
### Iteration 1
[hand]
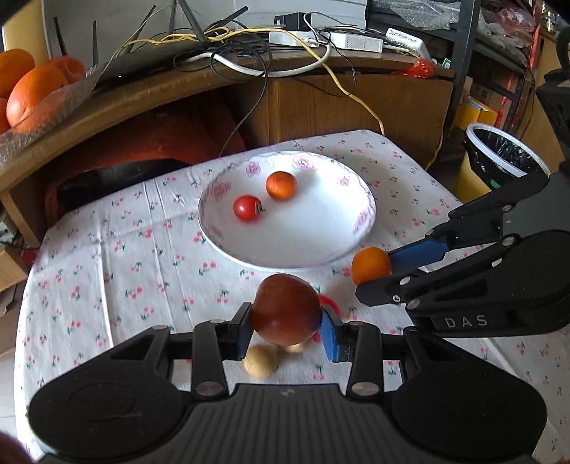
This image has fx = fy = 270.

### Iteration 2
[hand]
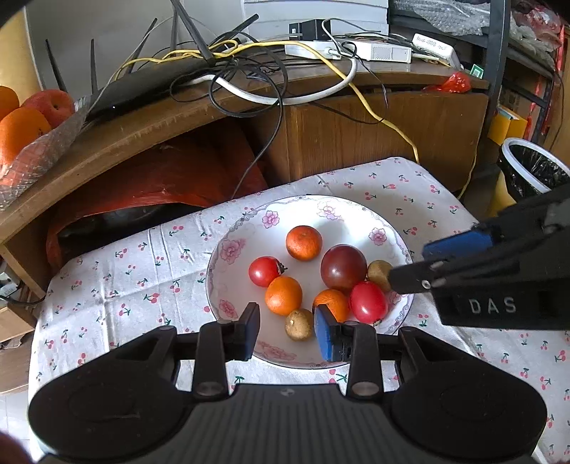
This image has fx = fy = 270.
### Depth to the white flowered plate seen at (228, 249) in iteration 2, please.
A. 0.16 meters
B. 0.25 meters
B

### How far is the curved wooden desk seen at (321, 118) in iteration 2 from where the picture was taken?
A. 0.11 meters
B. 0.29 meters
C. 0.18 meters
B

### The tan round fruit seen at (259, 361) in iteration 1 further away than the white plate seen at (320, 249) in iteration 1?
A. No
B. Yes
A

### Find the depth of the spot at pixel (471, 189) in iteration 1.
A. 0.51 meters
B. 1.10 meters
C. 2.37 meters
A

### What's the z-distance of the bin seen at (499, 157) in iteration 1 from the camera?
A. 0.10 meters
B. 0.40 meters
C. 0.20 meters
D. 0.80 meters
B

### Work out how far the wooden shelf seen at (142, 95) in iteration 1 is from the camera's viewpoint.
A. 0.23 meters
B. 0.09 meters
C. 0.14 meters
A

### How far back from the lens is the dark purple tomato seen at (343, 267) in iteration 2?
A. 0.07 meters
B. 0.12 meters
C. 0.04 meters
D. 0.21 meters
D

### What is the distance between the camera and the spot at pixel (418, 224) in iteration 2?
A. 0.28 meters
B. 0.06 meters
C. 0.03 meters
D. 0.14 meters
A

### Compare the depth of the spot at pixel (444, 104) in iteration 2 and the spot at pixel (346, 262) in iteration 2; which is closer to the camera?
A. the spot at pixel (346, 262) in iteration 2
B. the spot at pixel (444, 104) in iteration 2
A

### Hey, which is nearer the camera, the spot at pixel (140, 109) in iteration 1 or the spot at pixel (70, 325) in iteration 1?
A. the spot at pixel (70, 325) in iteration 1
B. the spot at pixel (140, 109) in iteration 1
A

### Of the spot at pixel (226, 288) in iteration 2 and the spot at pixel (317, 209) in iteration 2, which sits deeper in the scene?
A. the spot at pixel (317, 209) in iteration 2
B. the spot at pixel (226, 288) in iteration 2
A

